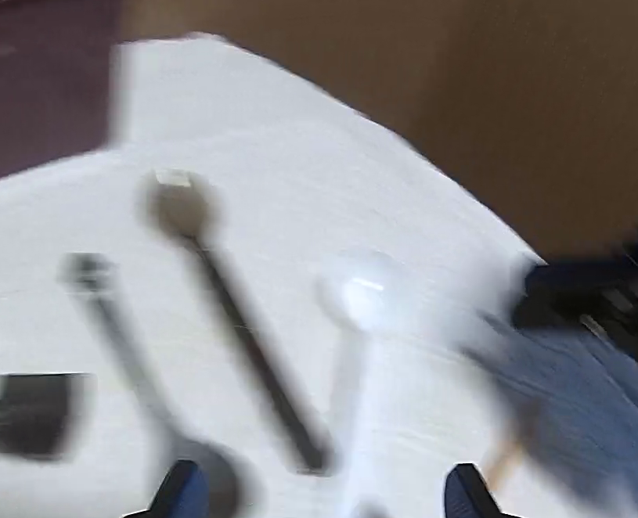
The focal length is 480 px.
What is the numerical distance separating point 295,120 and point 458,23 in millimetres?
574

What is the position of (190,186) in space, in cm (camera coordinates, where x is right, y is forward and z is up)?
(-6.9, 25.4, 4.0)

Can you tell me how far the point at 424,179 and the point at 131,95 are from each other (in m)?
0.220

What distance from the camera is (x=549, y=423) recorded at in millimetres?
196

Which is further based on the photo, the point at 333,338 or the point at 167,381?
the point at 333,338

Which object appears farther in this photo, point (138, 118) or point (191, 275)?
point (138, 118)

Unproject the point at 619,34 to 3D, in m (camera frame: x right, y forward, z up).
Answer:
(0.433, 0.559, 0.355)

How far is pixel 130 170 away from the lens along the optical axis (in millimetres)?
258

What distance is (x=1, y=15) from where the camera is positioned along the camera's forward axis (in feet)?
0.562

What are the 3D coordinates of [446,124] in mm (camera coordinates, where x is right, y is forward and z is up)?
(229, 842, 251)

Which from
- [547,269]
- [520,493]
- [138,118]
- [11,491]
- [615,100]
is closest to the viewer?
[11,491]

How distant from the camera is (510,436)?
187mm

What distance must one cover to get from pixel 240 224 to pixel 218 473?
13.2 cm

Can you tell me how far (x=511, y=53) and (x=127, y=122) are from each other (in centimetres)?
64.6

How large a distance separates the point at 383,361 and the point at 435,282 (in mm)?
66

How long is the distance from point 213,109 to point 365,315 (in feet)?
0.664

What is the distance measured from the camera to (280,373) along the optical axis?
18.4 cm

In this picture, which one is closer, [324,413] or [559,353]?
[324,413]

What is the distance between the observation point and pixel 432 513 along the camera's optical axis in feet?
0.502

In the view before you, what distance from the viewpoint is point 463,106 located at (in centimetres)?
80.3

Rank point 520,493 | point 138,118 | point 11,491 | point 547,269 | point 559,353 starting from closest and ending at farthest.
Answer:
point 11,491
point 520,493
point 547,269
point 559,353
point 138,118

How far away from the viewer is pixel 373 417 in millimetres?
178

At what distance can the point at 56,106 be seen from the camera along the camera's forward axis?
22.8 cm
